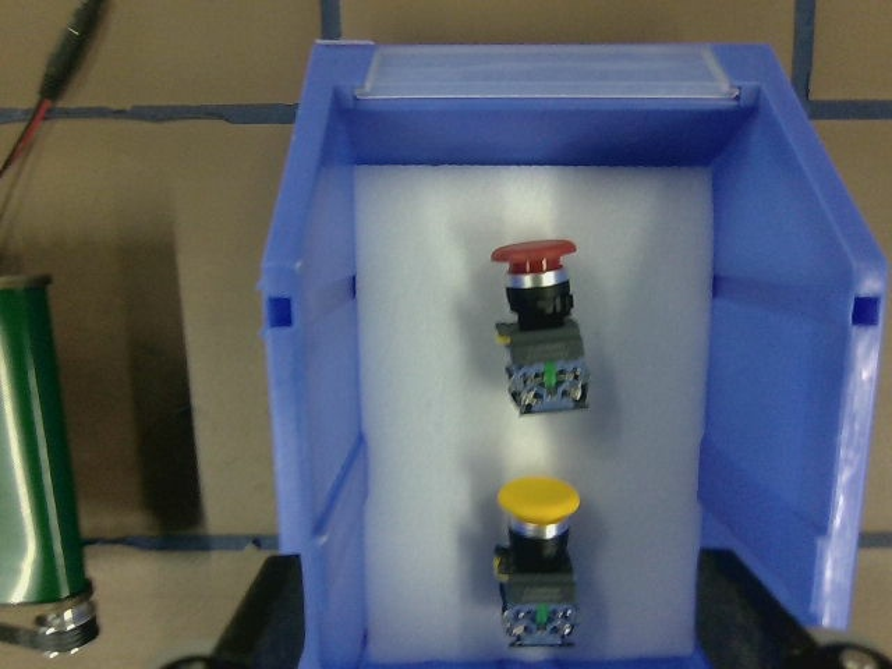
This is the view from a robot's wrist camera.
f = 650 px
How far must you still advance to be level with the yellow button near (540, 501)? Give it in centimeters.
About 14.9 centimeters, forward only.
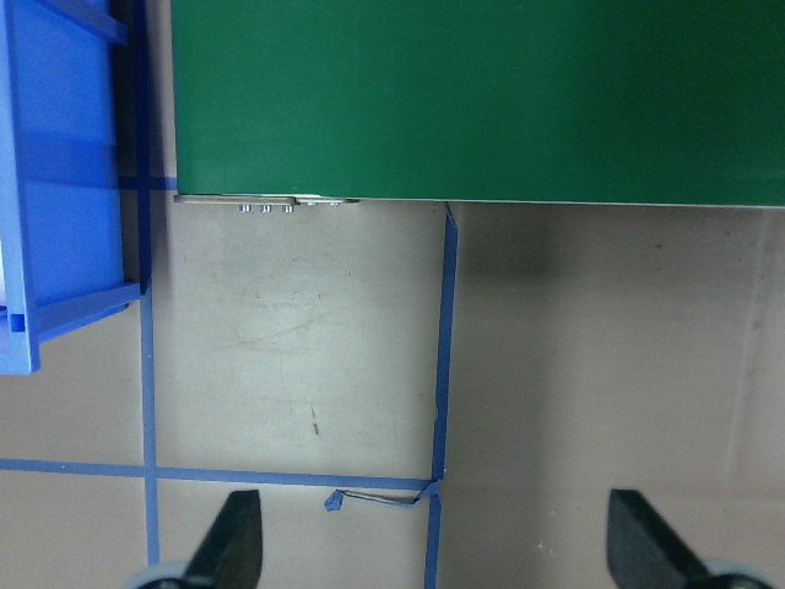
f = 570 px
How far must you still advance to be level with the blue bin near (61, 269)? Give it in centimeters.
About 20.7 centimeters, forward only.
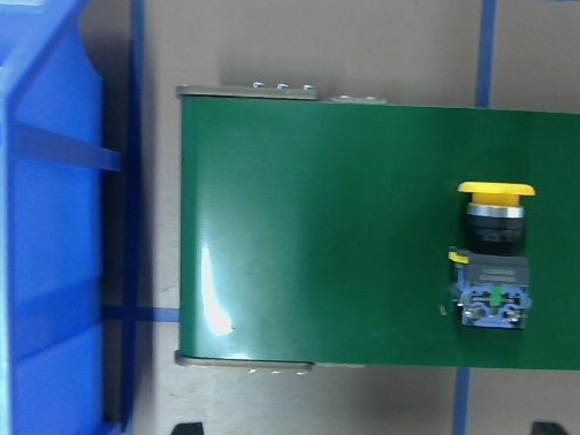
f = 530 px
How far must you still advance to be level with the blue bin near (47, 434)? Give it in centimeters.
About 12.9 centimeters, forward only.
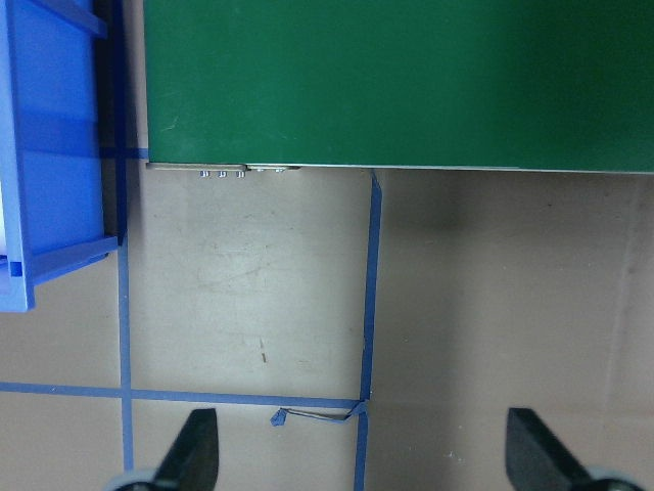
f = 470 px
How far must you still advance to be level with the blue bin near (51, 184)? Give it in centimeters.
About 21.0 centimeters, forward only.
